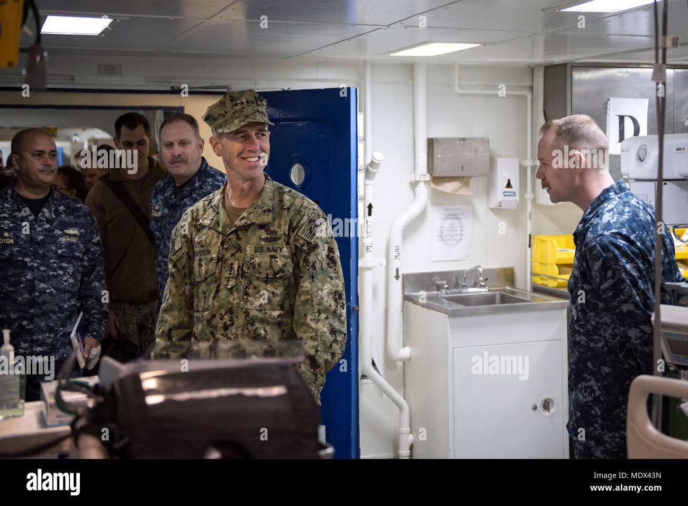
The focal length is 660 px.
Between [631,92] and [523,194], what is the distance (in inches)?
37.0

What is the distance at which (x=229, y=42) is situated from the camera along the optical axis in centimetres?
338

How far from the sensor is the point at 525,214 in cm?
454

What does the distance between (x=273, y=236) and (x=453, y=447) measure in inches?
84.8

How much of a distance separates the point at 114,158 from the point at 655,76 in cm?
278

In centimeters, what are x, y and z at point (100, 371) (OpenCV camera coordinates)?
(-44, 21, 120)

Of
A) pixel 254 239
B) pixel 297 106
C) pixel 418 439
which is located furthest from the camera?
pixel 418 439

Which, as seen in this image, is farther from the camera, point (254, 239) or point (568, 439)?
point (568, 439)

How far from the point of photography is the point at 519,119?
4.50 m

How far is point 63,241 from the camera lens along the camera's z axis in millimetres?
3006

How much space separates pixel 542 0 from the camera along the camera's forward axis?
2.55 meters

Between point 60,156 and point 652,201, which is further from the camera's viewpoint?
point 60,156

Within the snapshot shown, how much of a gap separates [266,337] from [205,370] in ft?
3.59

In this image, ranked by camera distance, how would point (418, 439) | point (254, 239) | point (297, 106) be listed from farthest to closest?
point (418, 439), point (297, 106), point (254, 239)

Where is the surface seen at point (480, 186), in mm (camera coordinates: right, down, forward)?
(919, -444, 4465)

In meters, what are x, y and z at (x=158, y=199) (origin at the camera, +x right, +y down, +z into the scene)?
(-0.89, -0.26, 3.20)

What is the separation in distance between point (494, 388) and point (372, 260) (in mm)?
1043

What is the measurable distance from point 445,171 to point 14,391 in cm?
292

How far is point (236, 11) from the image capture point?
2.63 meters

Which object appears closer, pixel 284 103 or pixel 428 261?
pixel 284 103

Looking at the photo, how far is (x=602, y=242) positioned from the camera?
2129 millimetres

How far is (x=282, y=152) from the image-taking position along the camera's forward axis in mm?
3598

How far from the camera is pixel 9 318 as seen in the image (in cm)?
294
